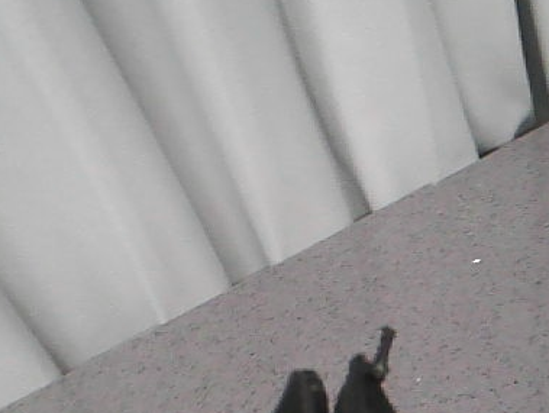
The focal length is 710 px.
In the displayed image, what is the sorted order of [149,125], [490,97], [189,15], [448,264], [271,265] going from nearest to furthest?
[189,15], [149,125], [448,264], [271,265], [490,97]

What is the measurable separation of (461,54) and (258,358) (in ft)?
1.145

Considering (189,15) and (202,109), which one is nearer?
(189,15)

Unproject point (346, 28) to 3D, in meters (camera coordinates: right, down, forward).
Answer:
(0.058, -0.142, 0.571)

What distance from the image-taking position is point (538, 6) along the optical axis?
68.0cm

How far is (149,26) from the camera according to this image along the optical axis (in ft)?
1.696

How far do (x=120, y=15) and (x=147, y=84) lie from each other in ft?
0.173

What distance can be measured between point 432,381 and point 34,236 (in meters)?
0.307

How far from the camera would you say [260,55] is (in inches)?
21.63

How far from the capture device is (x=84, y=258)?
56.0 cm

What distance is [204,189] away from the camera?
0.596 m

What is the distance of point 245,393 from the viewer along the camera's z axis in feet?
1.727

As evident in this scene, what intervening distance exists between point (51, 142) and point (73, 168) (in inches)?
0.90

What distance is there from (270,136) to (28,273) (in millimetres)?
212

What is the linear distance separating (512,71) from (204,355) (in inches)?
16.41

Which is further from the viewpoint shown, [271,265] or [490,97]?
[490,97]

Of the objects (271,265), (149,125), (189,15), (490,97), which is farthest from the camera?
(490,97)

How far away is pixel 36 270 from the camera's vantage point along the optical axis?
1.834 feet

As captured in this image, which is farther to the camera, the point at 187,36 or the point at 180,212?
the point at 180,212

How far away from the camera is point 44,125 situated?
492 millimetres

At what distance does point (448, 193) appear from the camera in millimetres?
663

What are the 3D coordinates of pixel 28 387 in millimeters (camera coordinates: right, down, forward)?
(-193, 143, 584)

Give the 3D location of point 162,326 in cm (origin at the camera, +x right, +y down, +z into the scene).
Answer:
(-9.3, 10.1, 61.1)
